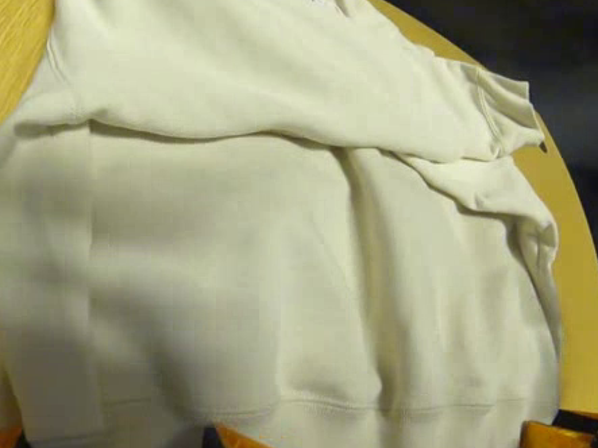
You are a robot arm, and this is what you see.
Looking through the camera, the garment at (x=266, y=243) is about eighteen centimetres away.
Looking through the camera, the point at (x=336, y=85) is about twenty-five centimetres away.
Looking through the camera, the point at (x=232, y=410) is about fourteen centimetres away.
